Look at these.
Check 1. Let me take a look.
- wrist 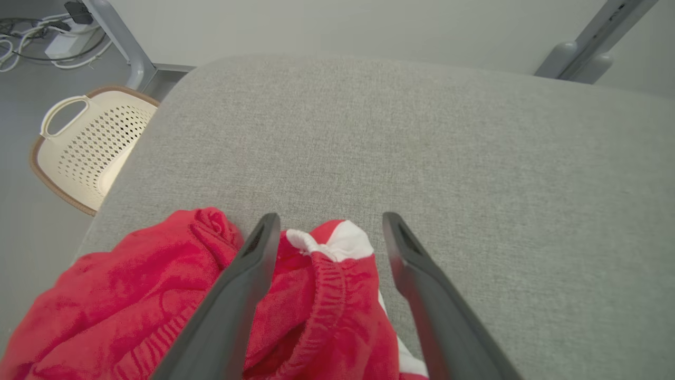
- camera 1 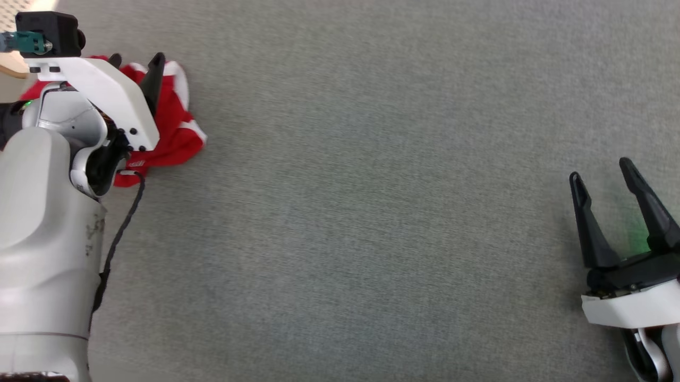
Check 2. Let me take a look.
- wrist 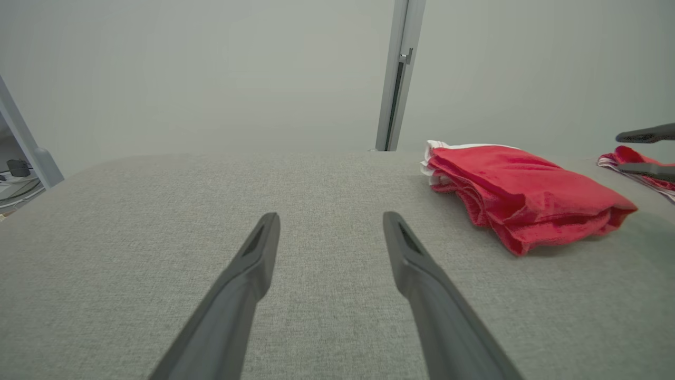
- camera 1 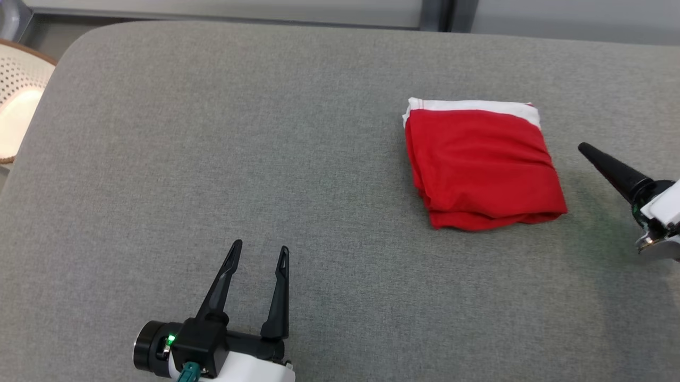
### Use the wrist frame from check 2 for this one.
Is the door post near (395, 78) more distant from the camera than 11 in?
yes

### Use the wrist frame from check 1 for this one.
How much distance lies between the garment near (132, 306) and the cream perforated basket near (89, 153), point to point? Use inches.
27 in

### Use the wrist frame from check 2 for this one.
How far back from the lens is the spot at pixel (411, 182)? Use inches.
13 in

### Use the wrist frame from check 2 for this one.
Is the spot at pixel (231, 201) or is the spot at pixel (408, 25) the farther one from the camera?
the spot at pixel (408, 25)

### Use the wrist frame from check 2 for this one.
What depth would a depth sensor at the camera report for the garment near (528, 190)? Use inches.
9 in

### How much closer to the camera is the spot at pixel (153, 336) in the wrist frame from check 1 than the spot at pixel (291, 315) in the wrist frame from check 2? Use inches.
3 in

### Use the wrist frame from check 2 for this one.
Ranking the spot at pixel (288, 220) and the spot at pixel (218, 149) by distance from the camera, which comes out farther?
the spot at pixel (218, 149)

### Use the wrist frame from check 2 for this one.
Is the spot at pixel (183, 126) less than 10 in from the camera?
no

